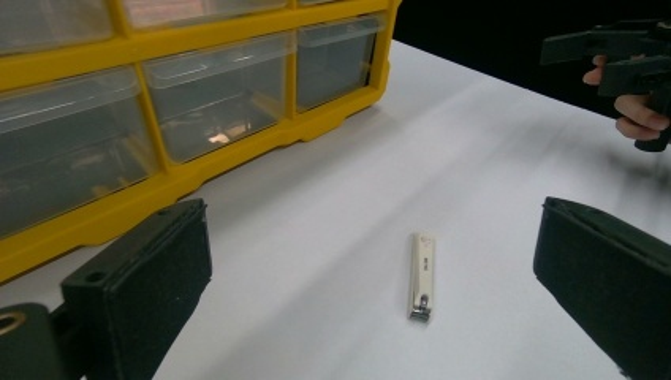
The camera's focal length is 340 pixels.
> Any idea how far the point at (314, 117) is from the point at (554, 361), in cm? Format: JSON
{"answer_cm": 26.1}
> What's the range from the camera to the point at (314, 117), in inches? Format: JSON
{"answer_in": 13.0}
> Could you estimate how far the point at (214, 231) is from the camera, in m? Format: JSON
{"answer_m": 0.244}
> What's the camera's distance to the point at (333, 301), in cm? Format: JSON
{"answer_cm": 21.2}
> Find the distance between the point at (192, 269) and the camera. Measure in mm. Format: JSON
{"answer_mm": 78}
